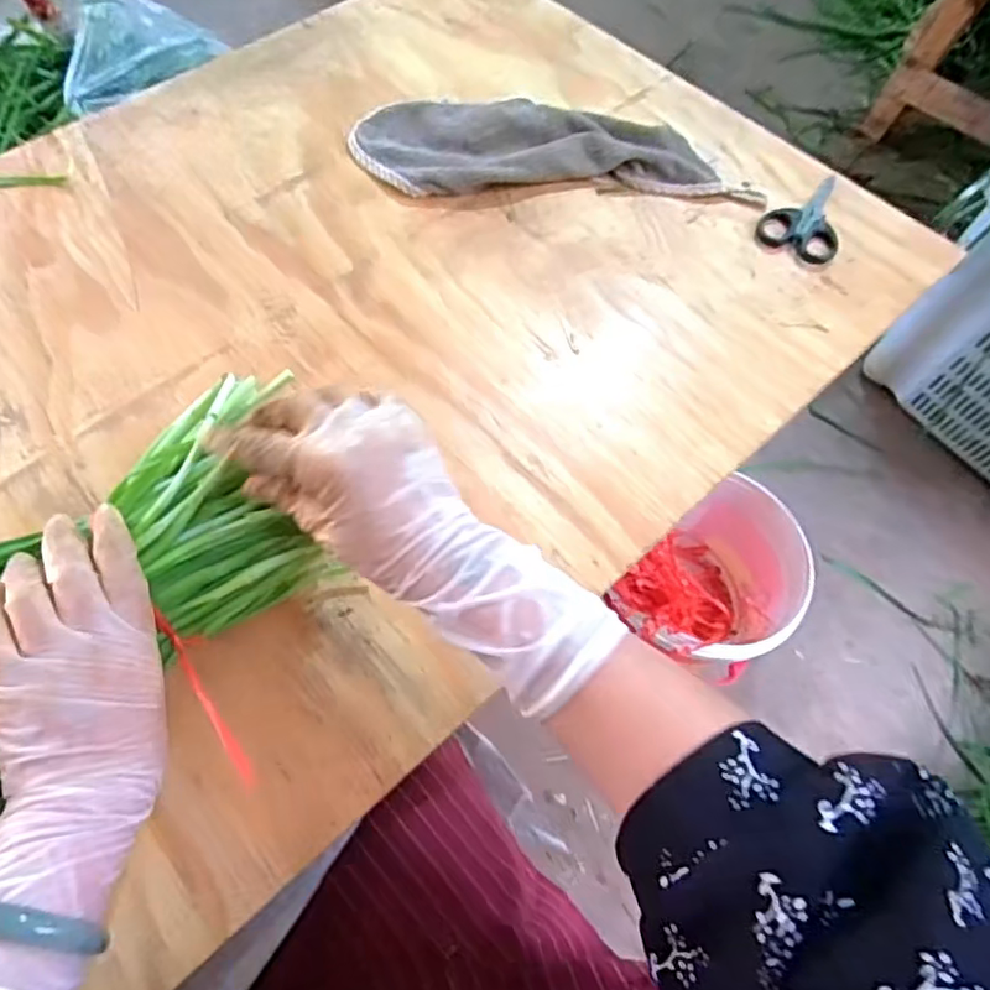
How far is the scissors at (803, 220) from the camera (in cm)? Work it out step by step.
Edge pixels: (824, 179), (824, 264)
Physical size parallel to the image plane ≈ 7.2 cm
Apparent size = 264 − 179 = 85 px
Focal length ≈ 700 px
Distance from the camera = focal length × physical size ÷ apparent size = 700 × 7.2 ÷ 85 = 59.3 cm
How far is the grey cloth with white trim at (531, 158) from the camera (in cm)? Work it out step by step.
Edge pixels: (349, 135), (763, 203)
Physical size parallel to the image plane ≈ 36.0 cm
Apparent size = √((763 − 349)² + (203 − 135)²) = 420 px
Distance from the camera = focal length × physical size ÷ apparent size = 700 × 36.0 ÷ 420 = 60.0 cm
